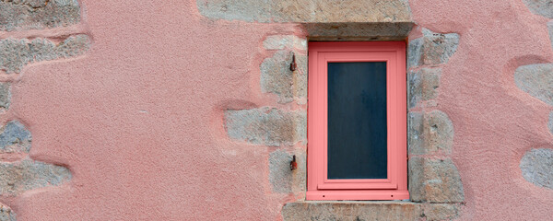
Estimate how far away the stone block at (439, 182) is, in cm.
273.0
